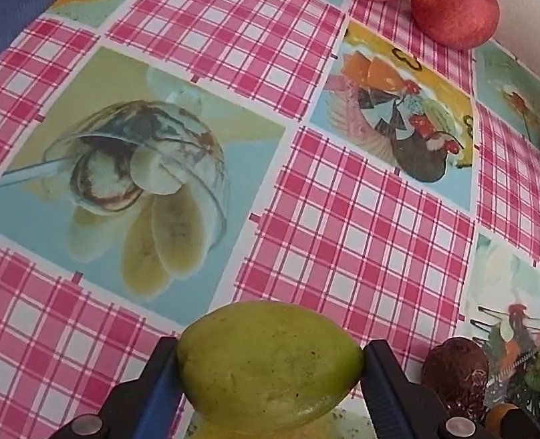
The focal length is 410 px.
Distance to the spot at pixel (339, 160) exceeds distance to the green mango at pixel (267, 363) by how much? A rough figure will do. 12 cm
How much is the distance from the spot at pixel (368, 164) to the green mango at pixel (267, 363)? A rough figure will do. 15 cm
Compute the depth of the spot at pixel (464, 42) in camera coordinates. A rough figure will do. 29 cm
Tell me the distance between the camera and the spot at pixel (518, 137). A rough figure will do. 30 cm
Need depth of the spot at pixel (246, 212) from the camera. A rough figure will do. 19 cm
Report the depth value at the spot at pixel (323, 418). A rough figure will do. 16 cm
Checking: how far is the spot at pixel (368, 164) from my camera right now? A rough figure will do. 22 cm
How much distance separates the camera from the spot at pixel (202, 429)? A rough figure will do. 14 cm
